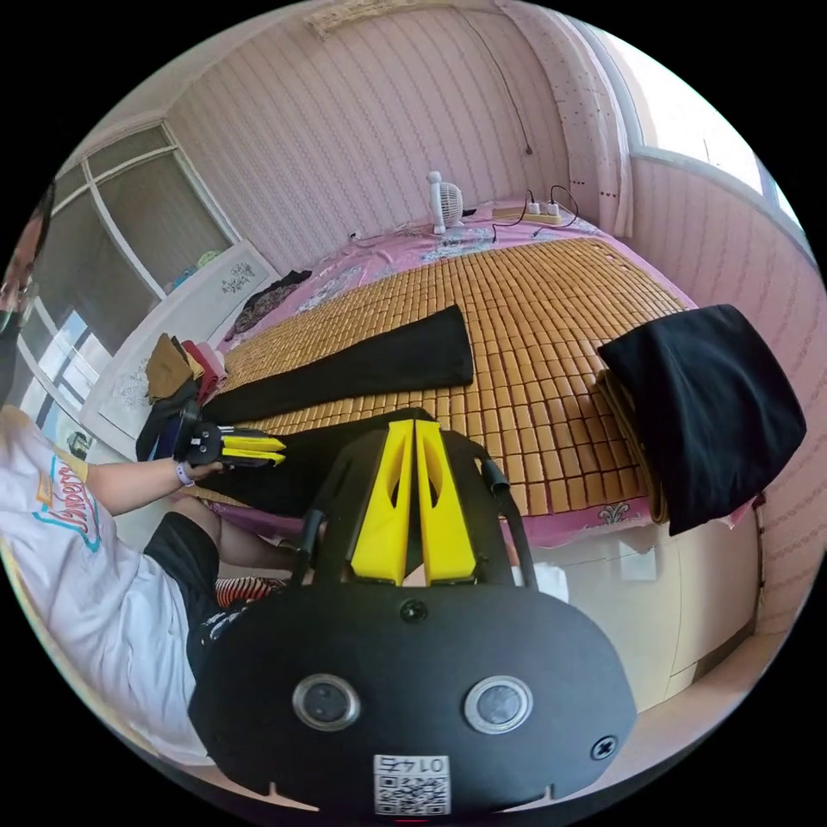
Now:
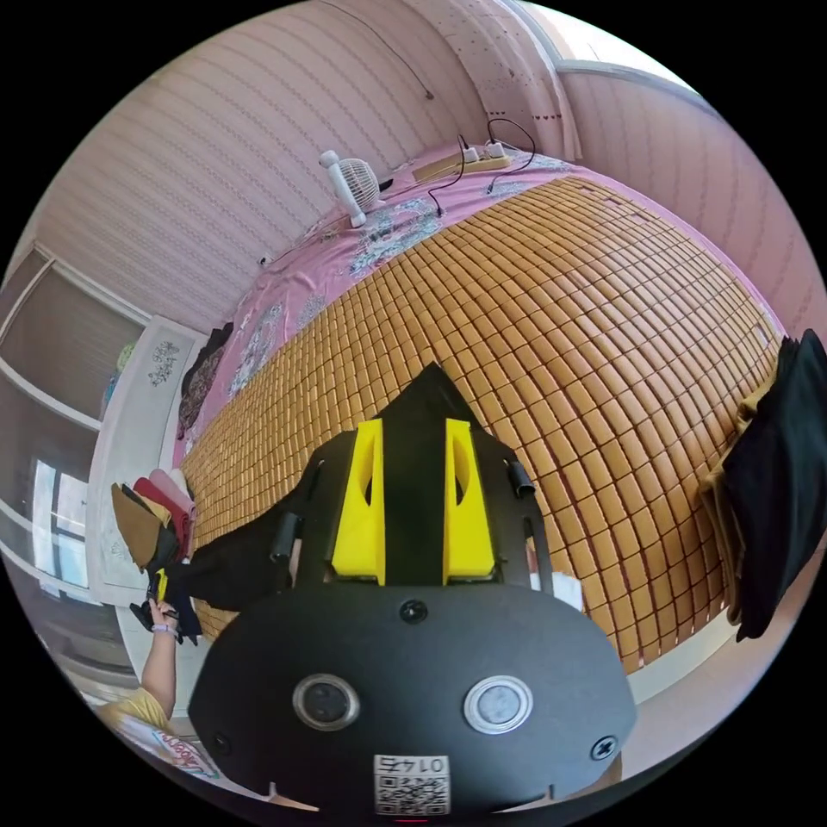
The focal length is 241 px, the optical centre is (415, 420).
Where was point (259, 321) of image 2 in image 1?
[338, 274]
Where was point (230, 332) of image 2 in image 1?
[308, 276]
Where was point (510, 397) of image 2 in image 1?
[486, 323]
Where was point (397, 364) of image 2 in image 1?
[430, 305]
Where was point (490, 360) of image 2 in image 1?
[483, 309]
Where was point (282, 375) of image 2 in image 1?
[350, 302]
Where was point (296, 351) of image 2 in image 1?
[365, 292]
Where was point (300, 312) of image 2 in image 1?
[375, 273]
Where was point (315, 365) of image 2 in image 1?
[377, 299]
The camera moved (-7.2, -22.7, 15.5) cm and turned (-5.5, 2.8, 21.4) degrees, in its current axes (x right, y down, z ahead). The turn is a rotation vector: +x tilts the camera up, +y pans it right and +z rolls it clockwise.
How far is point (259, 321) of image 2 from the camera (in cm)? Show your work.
Match in image 1: (338, 274)
Lens distortion: too large to triangulate
Depth by eye ≈ 75.8 cm
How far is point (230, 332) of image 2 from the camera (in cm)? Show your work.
Match in image 1: (308, 276)
Lens distortion: too large to triangulate
Depth by eye ≈ 98.0 cm
